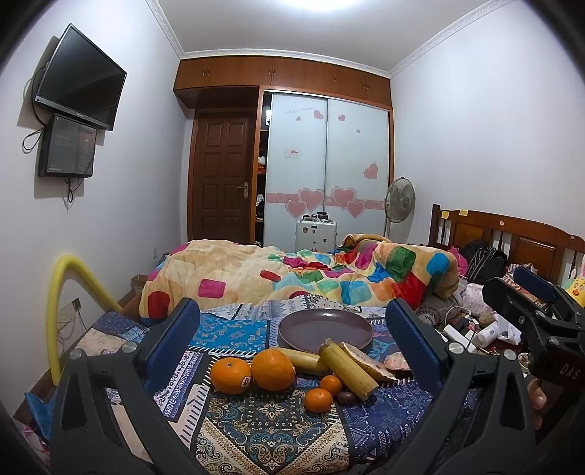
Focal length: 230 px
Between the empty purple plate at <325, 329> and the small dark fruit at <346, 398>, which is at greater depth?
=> The empty purple plate
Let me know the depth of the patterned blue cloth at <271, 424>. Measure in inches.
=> Roughly 8.1 in
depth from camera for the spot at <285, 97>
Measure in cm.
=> Roughly 211.1 cm
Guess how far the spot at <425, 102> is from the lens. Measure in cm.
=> Roughly 161.0 cm
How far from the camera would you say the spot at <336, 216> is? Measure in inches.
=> Roughly 92.8 in
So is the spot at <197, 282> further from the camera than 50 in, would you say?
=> No
